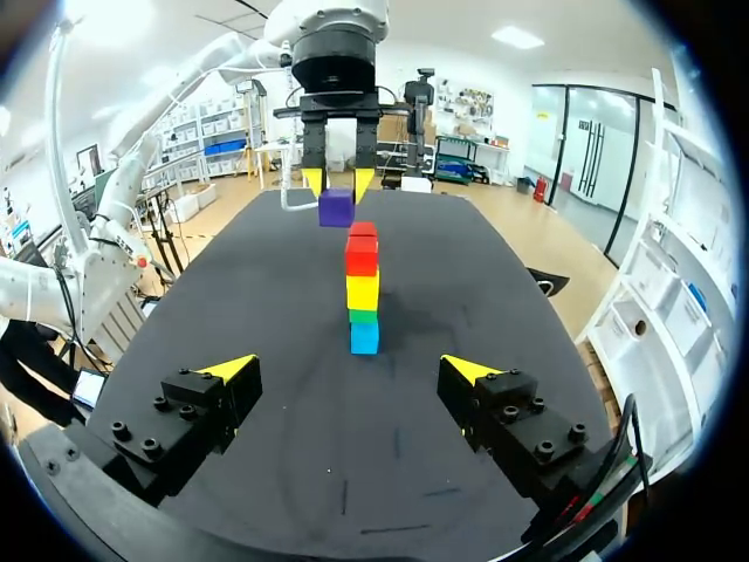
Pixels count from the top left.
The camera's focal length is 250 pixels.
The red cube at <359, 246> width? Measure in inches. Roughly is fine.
1
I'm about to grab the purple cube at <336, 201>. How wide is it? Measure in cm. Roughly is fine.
3
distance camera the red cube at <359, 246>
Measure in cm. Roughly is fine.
24
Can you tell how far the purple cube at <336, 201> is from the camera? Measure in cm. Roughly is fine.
22
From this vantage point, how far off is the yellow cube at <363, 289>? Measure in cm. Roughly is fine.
24
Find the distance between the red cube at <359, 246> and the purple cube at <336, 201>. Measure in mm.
49
